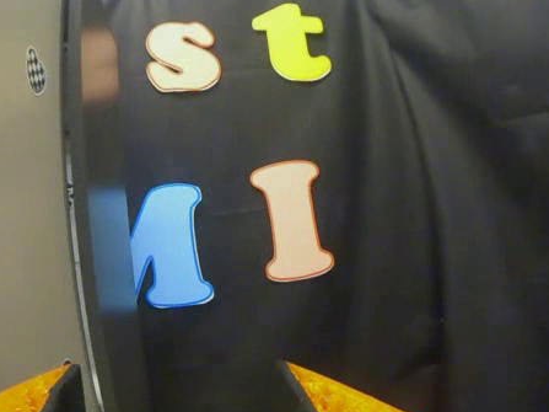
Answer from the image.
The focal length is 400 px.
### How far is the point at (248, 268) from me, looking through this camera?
I'd estimate 877 mm.

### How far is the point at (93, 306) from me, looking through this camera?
I'd estimate 333 mm.

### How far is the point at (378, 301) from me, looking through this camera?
I'd estimate 908 mm.

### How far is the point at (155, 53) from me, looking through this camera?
I'd estimate 884 mm.

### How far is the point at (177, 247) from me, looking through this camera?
I'd estimate 832 mm.

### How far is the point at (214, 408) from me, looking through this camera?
I'd estimate 825 mm.

